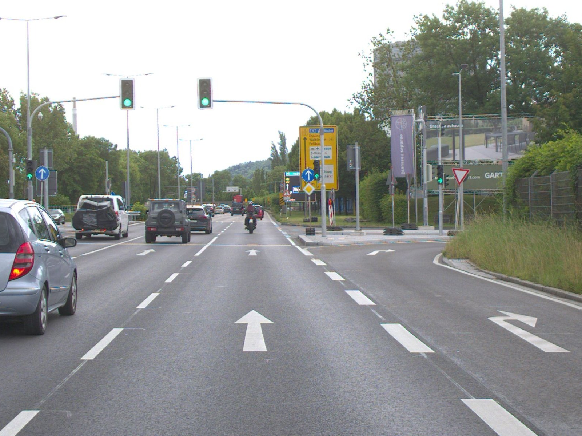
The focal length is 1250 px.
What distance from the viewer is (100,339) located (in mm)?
13933

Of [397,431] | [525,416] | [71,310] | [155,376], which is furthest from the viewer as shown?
[71,310]

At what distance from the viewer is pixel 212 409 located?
9256mm

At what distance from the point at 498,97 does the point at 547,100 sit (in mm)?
3078

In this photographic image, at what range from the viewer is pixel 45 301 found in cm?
1371

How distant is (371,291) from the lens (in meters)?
22.0

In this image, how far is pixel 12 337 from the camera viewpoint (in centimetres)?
1427

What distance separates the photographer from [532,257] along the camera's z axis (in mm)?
26603

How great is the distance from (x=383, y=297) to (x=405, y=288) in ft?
6.91

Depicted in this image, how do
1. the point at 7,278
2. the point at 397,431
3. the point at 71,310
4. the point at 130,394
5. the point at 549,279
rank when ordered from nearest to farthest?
the point at 397,431
the point at 130,394
the point at 7,278
the point at 71,310
the point at 549,279

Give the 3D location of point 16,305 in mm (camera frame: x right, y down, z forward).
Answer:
(-2902, 919, 13138)

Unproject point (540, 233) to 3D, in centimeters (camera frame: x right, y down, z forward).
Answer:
(592, 37, 2963)

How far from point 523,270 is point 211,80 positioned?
1055 inches

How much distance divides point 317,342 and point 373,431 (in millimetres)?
5329

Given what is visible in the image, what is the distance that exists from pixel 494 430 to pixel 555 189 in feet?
85.4

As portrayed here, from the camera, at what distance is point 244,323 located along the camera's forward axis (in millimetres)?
16128

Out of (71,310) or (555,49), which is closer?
(71,310)

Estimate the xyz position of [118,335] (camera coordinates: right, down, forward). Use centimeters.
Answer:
(-198, 135, 1429)

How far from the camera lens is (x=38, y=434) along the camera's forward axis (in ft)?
27.3

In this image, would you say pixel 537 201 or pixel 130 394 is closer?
pixel 130 394

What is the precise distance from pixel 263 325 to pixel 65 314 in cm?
257

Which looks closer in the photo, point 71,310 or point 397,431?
point 397,431

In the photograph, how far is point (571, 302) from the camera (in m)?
19.5
